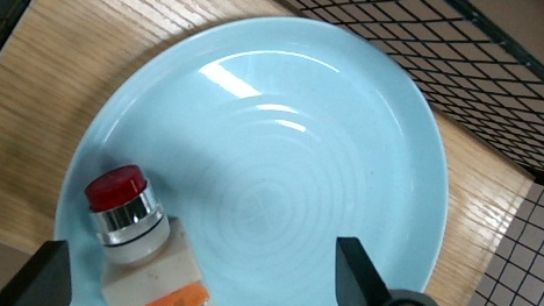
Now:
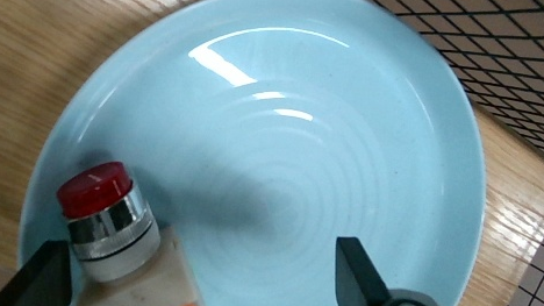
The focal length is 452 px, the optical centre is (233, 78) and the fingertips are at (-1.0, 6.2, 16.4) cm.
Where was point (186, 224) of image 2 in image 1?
[191, 217]
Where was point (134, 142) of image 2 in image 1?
[147, 147]
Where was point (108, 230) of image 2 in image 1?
[127, 221]
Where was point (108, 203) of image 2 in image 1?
[127, 199]
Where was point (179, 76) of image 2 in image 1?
[186, 91]
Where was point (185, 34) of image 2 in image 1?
[190, 57]
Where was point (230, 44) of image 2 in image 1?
[228, 65]
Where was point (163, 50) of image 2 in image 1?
[172, 70]
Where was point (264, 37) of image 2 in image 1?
[256, 58]
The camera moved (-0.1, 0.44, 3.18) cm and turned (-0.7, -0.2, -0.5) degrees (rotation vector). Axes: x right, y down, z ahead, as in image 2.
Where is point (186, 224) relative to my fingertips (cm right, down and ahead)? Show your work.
Match in image 1: (191, 217)
Lens distortion: small
Without the rotation = (191, 217) rotated by (0.7, 0.2, 0.5) degrees = (192, 211)
Shift in y = 211 - 224 = -13 px
Pixels from centre = 211 - 78 = 133 px
Depth = (focal length * move down - pixels from centre * move ahead) / shift = (452 * 0.44 - 133 * 3.18) / (-13) = (198.88 - 422.94) / (-13) = -224.06 / (-13) = 17.2 cm
Right of the camera = (x - centre x) * depth / focal length = (186 - 233) * 17.2 / 452 = -1.8 cm
Down from the camera = (y - centre y) * depth / focal length = (224 - 78) * 17.2 / 452 = 5.6 cm
Offset = (right, down, depth) - fingertips = (-1.8, 5.6, 17.2) - (-1.0, 6.2, 16.4) = (-0.8, -0.6, 0.8) cm
Would closing now pinch that exact spot? maybe
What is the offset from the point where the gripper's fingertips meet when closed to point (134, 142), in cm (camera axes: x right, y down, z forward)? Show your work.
Match in image 1: (147, 147)
Lens distortion: small
Without the rotation = (147, 147) rotated by (0.7, 0.2, 0.5) degrees = (148, 141)
Shift in x = 148 - 134 = 14 px
Pixels from centre = 148 - 233 = -85 px
Depth = (focal length * move right - pixels from centre * move ahead) / shift = (452 * (-0.1) - (-85) * 3.18) / 14 = (-45.2 - (-270.3)) / 14 = 225.1 / 14 = 16.1 cm
Right of the camera = (x - centre x) * depth / focal length = (134 - 233) * 16.1 / 452 = -3.5 cm
Down from the camera = (y - centre y) * depth / focal length = (142 - 78) * 16.1 / 452 = 2.3 cm
Offset = (right, down, depth) - fingertips = (-3.5, 2.3, 16.1) - (-1.0, 6.2, 16.4) = (-2.5, -3.9, -0.3) cm
Would closing now pinch that exact spot? no
